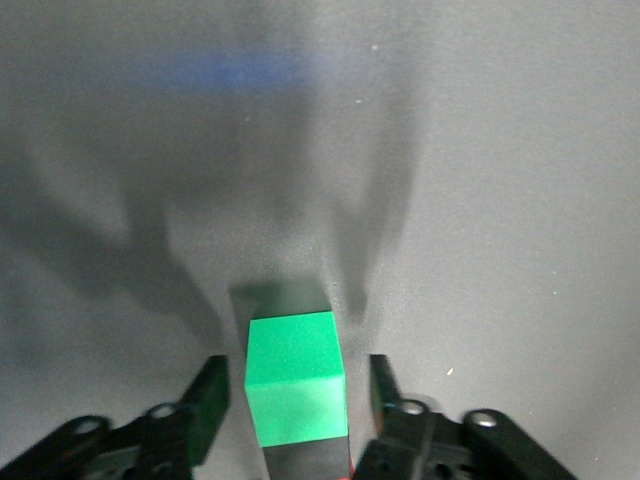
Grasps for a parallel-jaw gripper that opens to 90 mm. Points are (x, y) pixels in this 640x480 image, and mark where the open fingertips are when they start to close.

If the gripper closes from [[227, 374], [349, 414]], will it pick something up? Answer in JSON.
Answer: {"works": false, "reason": "slips"}

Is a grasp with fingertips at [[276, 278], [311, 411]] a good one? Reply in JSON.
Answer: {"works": true}

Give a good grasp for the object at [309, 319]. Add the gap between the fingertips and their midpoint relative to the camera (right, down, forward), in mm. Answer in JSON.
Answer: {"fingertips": [[227, 367], [359, 347]], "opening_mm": 57, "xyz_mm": [-12, 48, 165]}

